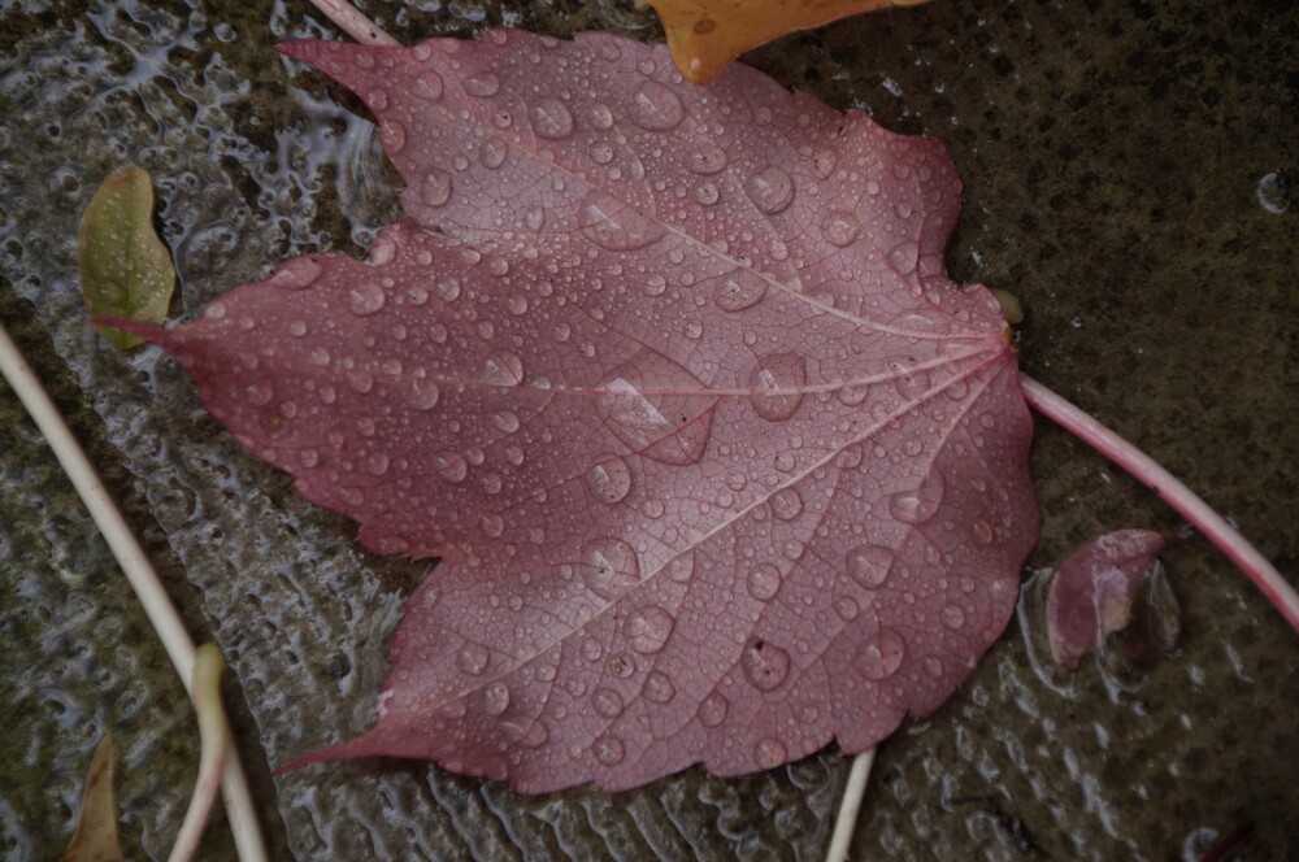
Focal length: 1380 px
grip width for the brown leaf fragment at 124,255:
1.1 centimeters.
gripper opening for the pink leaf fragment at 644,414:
9.1 centimeters.
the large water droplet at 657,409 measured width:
1.3 centimeters.
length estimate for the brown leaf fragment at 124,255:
2.1 centimeters.
